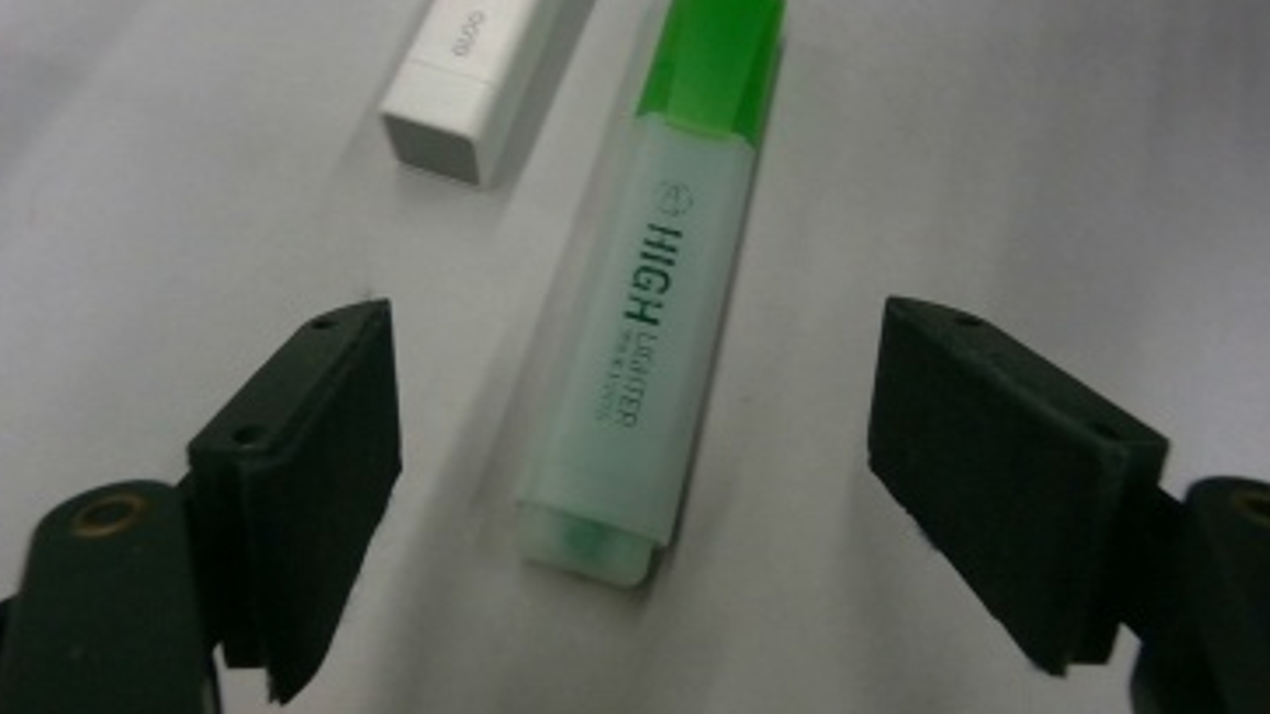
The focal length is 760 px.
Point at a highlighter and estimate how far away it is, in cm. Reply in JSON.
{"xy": [617, 428], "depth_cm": 11.7}
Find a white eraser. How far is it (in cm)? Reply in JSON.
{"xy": [456, 92], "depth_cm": 13.4}
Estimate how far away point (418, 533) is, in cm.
12.4
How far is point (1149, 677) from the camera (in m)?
0.06
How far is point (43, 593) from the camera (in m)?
0.05
